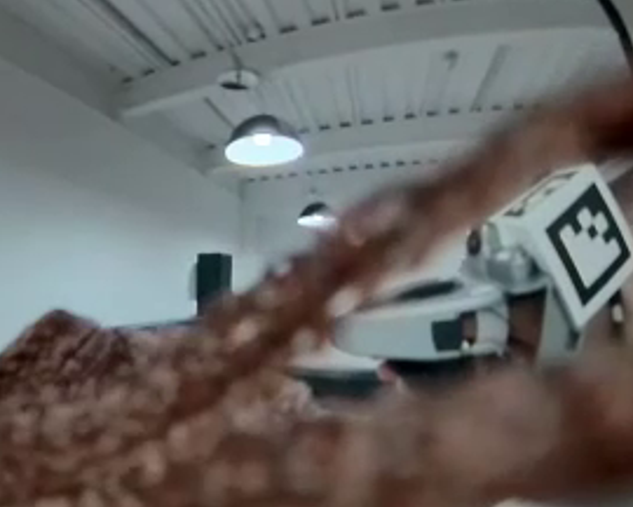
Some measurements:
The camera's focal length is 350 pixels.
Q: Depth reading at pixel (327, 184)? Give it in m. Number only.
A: 4.50
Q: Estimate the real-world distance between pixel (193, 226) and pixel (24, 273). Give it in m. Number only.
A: 2.00
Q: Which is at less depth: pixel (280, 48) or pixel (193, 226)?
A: pixel (280, 48)
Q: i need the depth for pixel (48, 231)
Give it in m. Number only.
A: 1.69
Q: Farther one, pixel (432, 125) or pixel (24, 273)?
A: pixel (432, 125)
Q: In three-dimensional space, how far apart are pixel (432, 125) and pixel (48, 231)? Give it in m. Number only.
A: 3.52
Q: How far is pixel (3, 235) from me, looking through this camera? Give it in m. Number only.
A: 1.38
